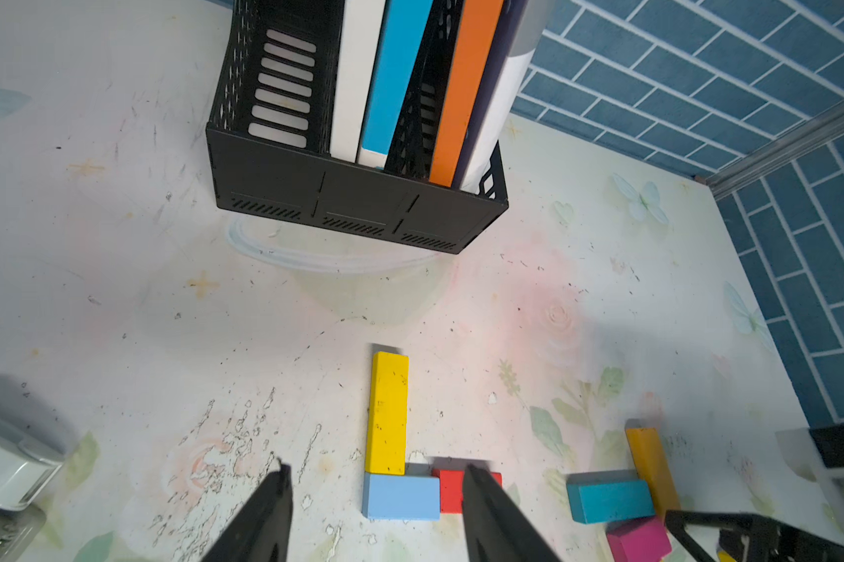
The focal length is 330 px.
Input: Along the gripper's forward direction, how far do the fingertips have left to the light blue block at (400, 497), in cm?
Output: Roughly 9.6 cm ahead of the tips.
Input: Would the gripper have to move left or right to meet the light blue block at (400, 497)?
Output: Hmm, right.
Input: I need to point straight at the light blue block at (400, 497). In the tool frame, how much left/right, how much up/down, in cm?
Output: You'd move 1.6 cm right and 16.9 cm down.
